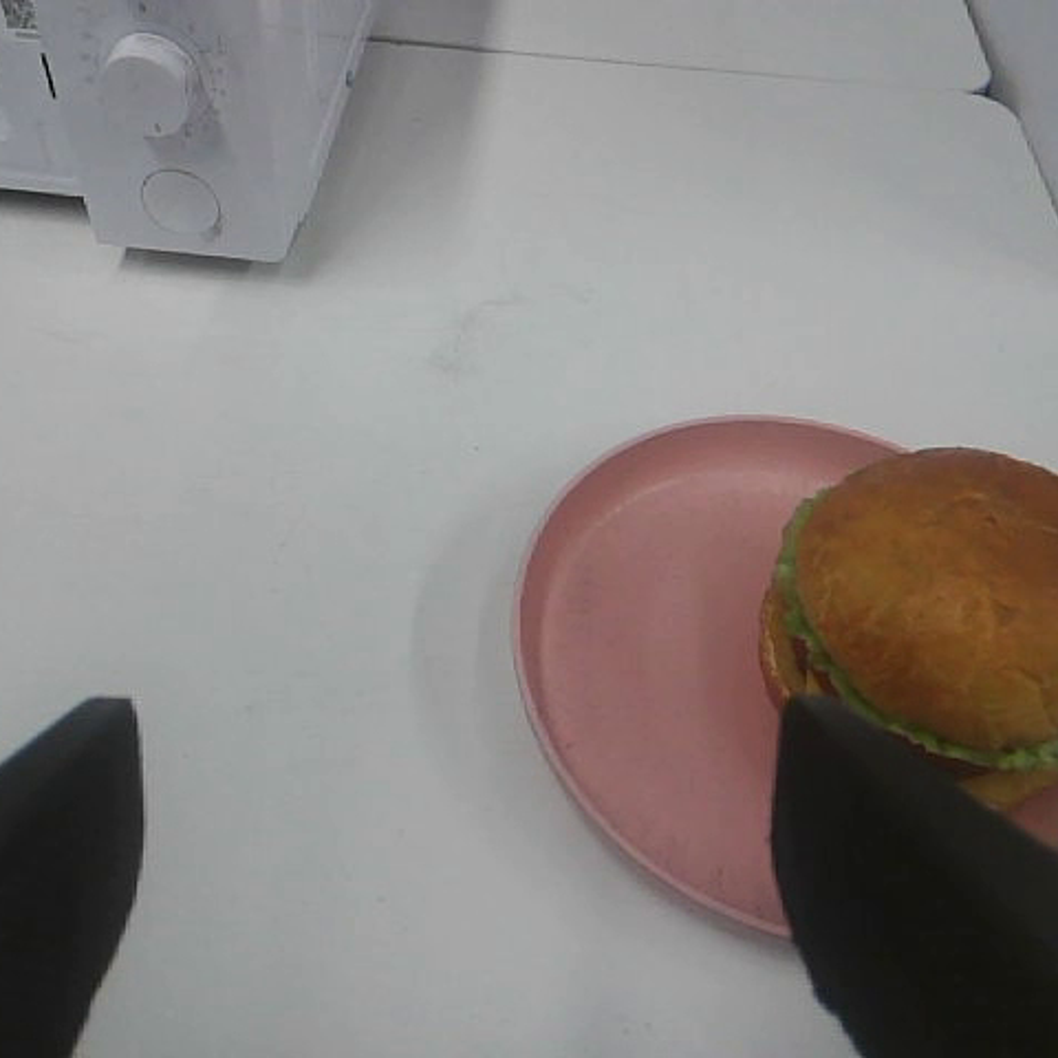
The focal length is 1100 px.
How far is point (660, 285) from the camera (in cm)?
54.4
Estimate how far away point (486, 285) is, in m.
0.541
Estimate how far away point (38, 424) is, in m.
0.471
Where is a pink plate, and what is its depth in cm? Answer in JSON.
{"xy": [649, 563], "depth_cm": 42.1}
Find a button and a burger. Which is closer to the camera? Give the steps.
Button: at (179, 199), depth ≈ 50.0 cm
Burger: at (953, 594), depth ≈ 30.9 cm
Compare the depths: 30.9 < 50.0
Answer: burger
